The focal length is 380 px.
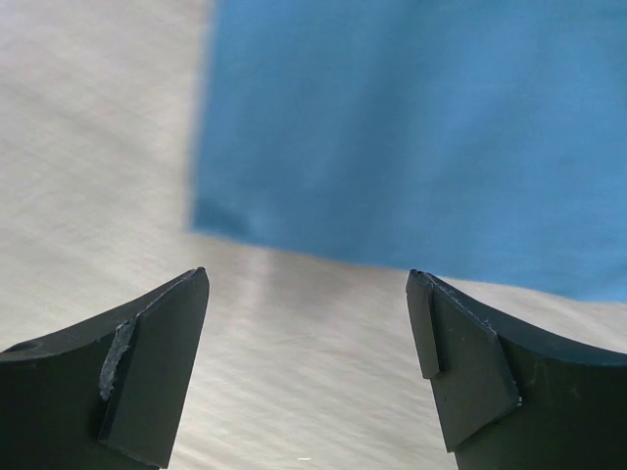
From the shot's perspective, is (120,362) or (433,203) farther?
(433,203)

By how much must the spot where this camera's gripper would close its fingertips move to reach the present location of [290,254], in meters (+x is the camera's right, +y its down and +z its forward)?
(-0.009, -0.009, 0.029)

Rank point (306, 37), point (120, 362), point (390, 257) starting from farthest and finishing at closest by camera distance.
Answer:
point (390, 257), point (306, 37), point (120, 362)

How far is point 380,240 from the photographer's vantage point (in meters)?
0.175

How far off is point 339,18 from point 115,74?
9.6cm

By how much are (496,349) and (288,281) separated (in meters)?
0.113

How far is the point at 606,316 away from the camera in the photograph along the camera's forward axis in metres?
0.184

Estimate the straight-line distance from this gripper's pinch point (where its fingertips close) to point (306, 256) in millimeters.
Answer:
30

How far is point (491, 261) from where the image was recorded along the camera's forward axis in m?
0.176

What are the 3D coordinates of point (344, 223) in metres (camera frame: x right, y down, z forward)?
(0.013, -0.005, 0.173)

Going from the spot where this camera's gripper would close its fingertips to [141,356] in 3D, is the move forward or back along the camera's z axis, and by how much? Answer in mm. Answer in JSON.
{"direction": "back", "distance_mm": 55}

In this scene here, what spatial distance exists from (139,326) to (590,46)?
0.190m

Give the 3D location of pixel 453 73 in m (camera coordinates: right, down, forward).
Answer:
(0.056, -0.065, 0.155)

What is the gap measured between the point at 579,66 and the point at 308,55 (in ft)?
0.360

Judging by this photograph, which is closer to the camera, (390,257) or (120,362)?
(120,362)

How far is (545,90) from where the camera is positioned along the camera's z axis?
156 mm

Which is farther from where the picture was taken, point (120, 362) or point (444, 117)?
point (444, 117)

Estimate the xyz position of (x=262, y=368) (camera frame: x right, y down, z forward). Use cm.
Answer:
(-2.7, 6.8, 19.5)

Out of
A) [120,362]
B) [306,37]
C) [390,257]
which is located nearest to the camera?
[120,362]

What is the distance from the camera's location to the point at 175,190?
0.172 m

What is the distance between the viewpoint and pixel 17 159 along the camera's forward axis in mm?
170

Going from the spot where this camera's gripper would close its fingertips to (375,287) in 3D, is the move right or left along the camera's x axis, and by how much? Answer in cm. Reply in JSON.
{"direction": "right", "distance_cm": 3.2}

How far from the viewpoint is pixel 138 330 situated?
9.2cm

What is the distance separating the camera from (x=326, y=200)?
0.557ft

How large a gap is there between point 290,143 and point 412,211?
0.062m

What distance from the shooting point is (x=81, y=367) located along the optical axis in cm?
7.0

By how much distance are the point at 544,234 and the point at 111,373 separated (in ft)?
0.573
